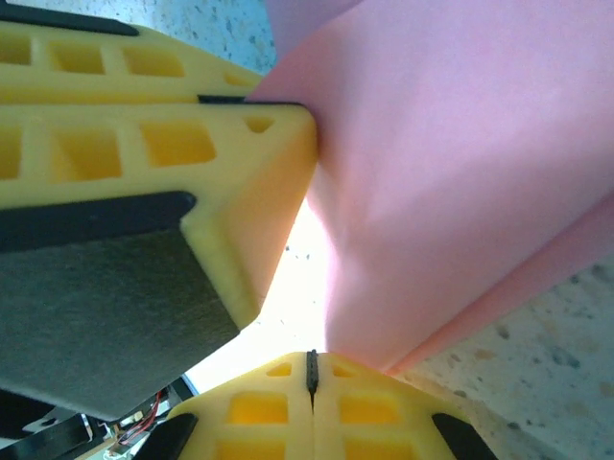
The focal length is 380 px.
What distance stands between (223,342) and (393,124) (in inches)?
1.98

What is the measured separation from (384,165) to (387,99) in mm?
11

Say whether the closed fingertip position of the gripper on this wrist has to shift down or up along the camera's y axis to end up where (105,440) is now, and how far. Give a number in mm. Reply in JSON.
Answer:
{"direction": "down", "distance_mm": 159}

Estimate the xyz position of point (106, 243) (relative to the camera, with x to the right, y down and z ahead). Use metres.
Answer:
(-0.022, 0.001, 0.040)

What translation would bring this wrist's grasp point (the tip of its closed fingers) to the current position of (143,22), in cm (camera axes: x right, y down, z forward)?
(-6.1, -11.1, 4.1)

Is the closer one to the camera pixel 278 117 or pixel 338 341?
pixel 278 117

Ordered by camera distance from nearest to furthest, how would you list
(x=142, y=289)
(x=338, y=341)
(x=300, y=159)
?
(x=142, y=289) → (x=300, y=159) → (x=338, y=341)

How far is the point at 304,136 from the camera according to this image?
6.8cm

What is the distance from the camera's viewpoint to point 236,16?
0.09 meters

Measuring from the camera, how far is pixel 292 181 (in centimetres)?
6.8

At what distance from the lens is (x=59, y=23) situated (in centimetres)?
6.5

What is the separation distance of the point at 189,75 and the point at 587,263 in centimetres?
6.8

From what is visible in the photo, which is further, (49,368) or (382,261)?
(382,261)

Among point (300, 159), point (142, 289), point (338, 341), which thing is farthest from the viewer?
point (338, 341)

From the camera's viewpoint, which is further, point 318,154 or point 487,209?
point 318,154

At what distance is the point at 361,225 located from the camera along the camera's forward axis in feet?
0.25

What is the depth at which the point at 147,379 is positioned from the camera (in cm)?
6.9

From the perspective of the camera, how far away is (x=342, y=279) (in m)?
0.09

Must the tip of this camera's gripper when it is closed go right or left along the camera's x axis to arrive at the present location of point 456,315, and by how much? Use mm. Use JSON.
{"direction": "right", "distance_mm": 25}

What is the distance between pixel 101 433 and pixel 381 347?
0.37 metres

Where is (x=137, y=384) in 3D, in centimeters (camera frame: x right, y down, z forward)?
(-3.1, 2.8, 6.9)

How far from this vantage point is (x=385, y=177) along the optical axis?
66 millimetres

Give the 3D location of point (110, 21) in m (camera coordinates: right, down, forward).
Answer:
(-0.038, -0.041, 0.071)

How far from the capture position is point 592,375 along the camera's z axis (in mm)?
51

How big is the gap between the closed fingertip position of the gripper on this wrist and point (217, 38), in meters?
0.09

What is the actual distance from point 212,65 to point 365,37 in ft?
0.10

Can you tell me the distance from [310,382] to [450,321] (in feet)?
0.10
